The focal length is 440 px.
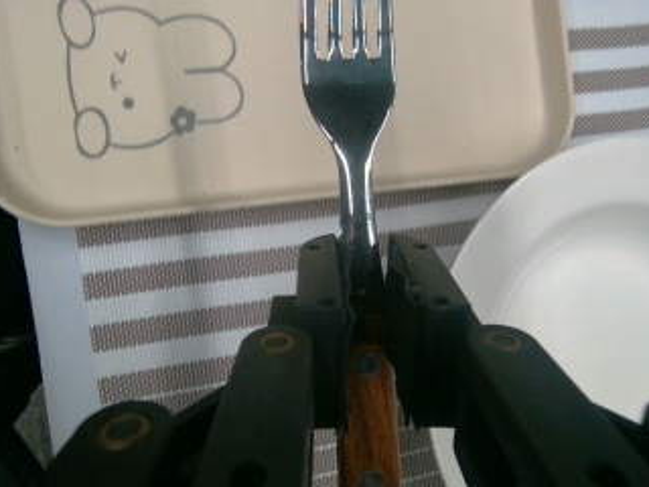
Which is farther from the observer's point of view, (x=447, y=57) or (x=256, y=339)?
(x=447, y=57)

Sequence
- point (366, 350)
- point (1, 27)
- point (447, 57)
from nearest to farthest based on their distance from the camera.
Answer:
point (366, 350), point (1, 27), point (447, 57)

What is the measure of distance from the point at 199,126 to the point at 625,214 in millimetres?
205

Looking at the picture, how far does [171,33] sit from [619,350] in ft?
0.882

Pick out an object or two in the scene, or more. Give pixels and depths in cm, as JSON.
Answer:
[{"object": "plate", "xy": [625, 274], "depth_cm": 22.9}, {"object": "fork", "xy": [353, 130], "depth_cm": 9.7}]

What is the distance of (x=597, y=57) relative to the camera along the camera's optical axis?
236 millimetres

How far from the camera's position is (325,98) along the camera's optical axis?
0.096 m

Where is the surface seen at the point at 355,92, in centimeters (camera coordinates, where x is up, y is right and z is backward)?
(3.3, 0.7, -9.6)

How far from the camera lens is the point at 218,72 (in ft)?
0.640

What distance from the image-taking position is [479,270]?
0.618ft

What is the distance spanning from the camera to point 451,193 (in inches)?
8.64

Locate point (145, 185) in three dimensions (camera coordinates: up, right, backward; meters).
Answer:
(0.025, -0.077, -0.189)

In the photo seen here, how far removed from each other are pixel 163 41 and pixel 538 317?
0.720ft

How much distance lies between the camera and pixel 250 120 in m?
0.198

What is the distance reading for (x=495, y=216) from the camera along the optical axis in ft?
0.610

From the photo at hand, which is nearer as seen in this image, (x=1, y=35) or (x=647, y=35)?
(x=1, y=35)

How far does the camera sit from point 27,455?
0.597ft

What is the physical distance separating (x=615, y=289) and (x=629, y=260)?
0.65 inches
